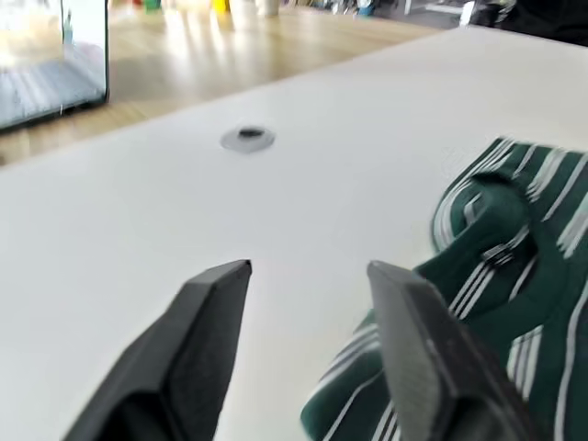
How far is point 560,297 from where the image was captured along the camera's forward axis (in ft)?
0.546

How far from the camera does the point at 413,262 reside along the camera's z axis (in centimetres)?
19.2

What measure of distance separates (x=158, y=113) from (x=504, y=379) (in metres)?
0.435

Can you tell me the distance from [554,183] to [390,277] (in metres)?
0.245

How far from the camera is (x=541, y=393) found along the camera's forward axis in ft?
0.449

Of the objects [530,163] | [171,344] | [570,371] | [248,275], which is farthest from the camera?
[530,163]

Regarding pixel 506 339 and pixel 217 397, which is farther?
pixel 506 339

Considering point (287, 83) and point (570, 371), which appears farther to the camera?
point (287, 83)

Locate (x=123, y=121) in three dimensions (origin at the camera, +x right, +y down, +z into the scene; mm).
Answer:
(-227, -151, 355)

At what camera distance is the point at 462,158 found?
0.271 meters

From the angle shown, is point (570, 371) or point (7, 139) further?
point (7, 139)

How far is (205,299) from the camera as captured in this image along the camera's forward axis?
6.9cm

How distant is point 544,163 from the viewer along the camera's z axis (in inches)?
9.84

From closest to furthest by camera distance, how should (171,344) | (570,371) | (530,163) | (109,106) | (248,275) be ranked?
(171,344)
(248,275)
(570,371)
(530,163)
(109,106)

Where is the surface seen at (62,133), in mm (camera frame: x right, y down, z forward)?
(-292, -131, 339)

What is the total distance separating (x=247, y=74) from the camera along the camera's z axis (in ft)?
1.531

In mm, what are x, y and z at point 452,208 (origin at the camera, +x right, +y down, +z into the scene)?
(120, -26, 221)

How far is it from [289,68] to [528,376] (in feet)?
1.713

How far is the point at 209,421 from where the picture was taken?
0.067m

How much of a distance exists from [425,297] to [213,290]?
0.177ft

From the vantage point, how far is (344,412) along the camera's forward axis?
0.131m

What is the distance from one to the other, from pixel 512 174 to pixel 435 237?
108mm

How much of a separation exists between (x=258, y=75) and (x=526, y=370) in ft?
1.651
